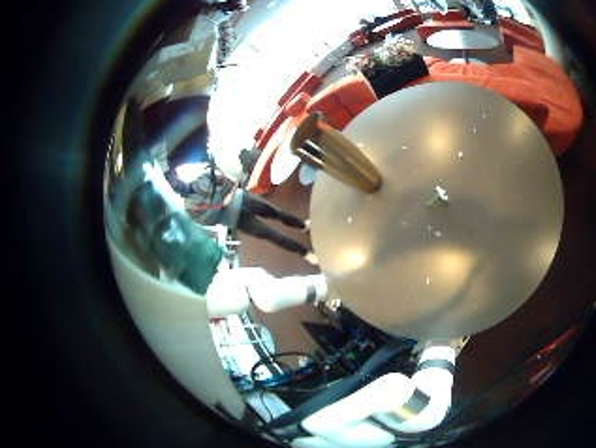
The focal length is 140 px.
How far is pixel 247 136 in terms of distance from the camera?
4358mm

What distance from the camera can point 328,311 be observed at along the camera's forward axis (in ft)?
1.870

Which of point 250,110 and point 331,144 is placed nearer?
point 331,144

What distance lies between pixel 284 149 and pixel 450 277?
2172 mm

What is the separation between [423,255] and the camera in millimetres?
244

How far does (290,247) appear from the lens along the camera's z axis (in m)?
1.569

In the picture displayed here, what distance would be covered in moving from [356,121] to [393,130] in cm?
23.2

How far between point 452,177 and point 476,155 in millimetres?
100

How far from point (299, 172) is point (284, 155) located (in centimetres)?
59.6

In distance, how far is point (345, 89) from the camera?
91.9 cm

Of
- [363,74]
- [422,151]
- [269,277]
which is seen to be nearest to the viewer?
[422,151]

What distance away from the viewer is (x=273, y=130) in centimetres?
358.7

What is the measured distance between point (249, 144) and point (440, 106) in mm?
5461

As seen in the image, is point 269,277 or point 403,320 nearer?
point 403,320

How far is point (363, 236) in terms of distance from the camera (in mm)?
398

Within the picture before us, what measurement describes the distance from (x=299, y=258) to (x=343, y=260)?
1558 millimetres

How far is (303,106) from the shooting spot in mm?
1867

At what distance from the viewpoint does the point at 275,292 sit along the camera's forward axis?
1.347 ft

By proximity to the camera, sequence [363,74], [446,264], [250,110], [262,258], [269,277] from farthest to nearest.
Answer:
[250,110] > [262,258] > [363,74] > [269,277] > [446,264]

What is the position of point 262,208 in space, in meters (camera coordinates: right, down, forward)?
(-0.358, -0.148, 1.462)

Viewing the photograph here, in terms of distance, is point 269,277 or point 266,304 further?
point 269,277

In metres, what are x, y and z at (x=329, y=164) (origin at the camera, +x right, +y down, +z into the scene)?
(0.066, -0.133, 0.297)

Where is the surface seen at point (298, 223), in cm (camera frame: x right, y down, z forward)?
(-0.2, -1.0, 169.5)
